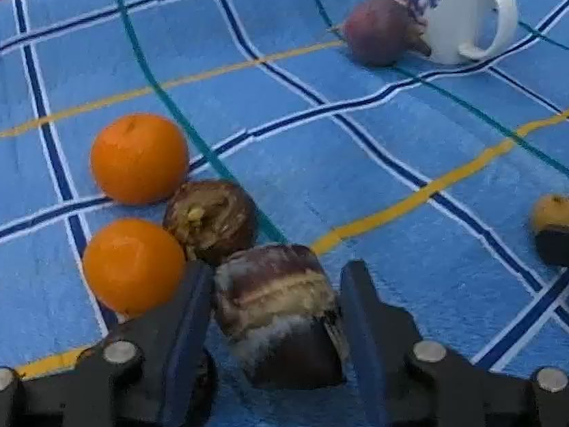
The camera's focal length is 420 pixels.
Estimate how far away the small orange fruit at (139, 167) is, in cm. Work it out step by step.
Physical span ≈ 4.2 cm
Endpoints: (139, 113), (139, 204)
Apparent span = 204 − 113 = 91 px
Distance = focal length × physical span ÷ apparent span = 420 × 4.2 ÷ 91 = 19.4 cm
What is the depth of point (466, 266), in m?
0.156
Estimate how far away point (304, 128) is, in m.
0.226
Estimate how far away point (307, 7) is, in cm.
32.2
